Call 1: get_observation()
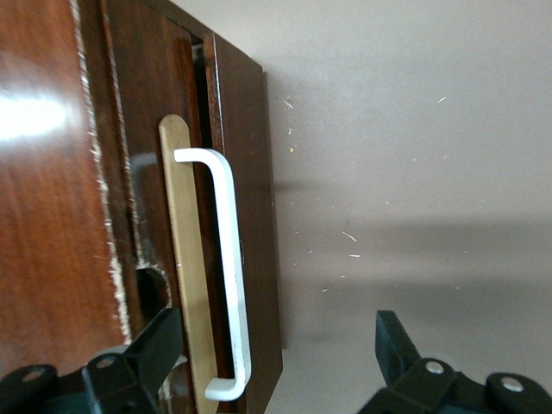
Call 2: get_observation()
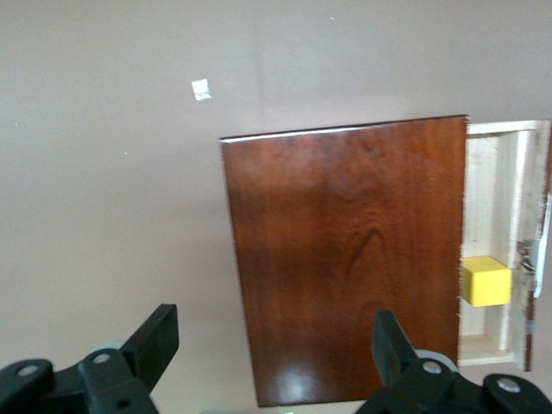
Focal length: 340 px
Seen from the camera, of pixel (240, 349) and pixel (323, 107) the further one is pixel (240, 349).
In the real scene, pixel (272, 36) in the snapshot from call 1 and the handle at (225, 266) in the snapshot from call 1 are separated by 23.4 centimeters, point to point.
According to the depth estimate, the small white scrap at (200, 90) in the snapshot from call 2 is 52.8 centimeters from the camera.
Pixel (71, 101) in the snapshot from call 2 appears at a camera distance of 53.3 centimeters.
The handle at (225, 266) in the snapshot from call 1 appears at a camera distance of 20.1 centimeters.
